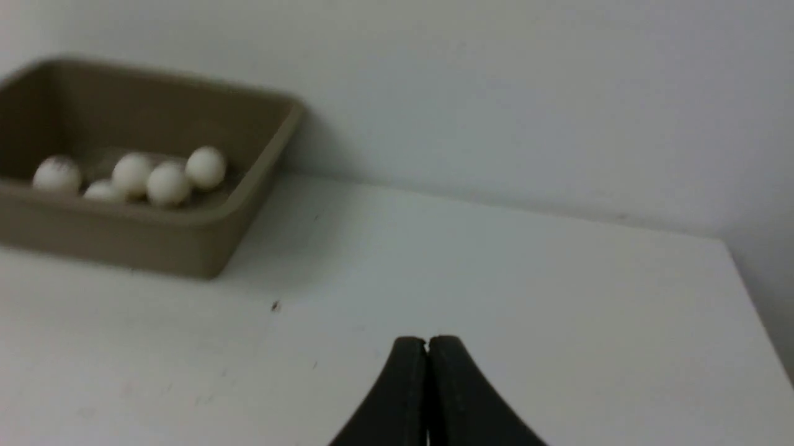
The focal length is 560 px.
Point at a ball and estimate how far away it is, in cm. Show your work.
Pixel: (168, 183)
Edge pixels: (147, 193), (186, 176)
Size in pixels = √((186 − 147)² + (193 − 176)²) = 43 px
Real size ≈ 4.1 cm
Distance from the camera = focal length × real size ÷ size in pixels = 560 × 4.1 ÷ 43 = 53.4 cm
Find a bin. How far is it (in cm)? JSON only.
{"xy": [154, 244], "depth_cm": 48.1}
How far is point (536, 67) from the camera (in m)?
0.56
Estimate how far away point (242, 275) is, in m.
0.53
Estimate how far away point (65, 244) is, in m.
0.50
